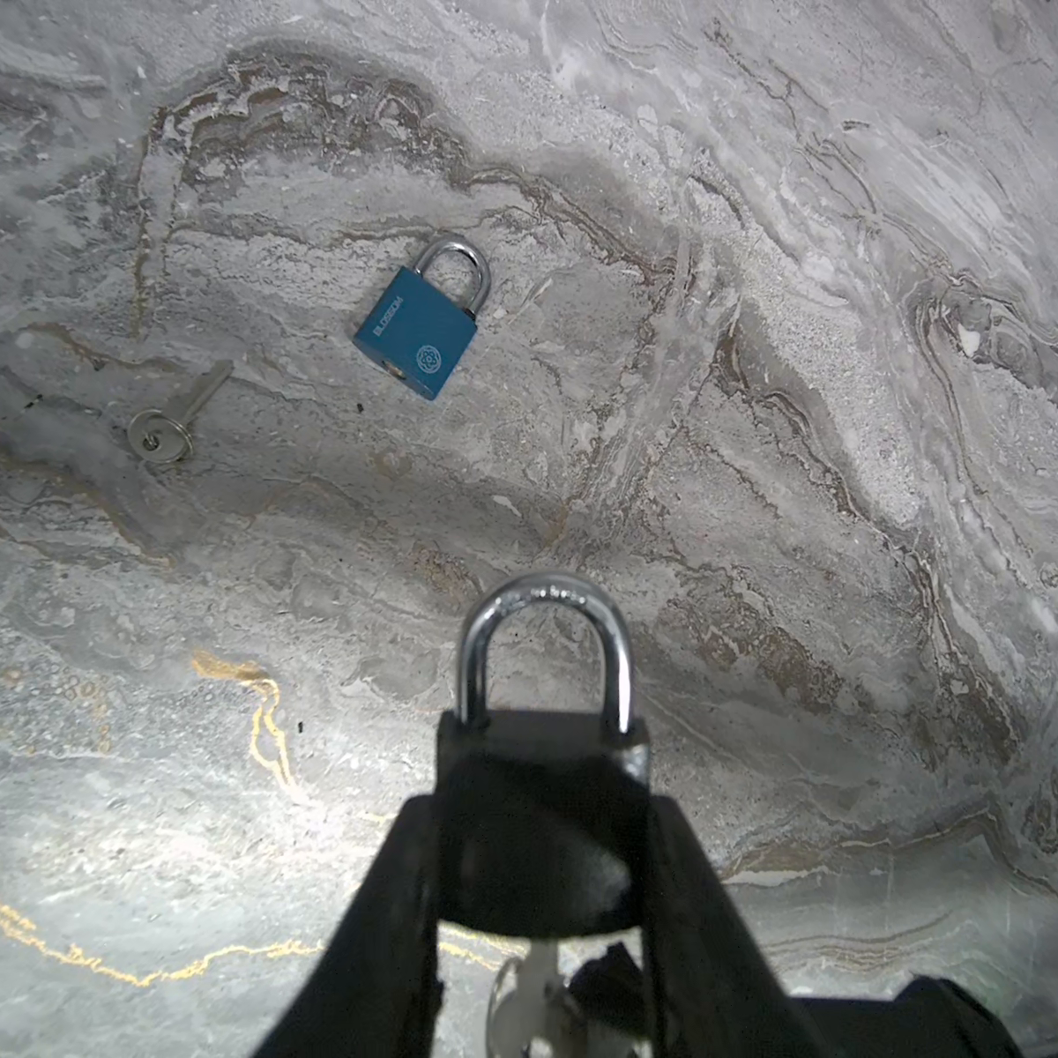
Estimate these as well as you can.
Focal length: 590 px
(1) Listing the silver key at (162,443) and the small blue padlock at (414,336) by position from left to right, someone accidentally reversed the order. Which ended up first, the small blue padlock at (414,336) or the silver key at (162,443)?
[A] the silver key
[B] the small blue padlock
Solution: [B] the small blue padlock
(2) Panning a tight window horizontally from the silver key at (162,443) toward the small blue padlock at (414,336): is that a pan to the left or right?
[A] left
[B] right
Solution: [B] right
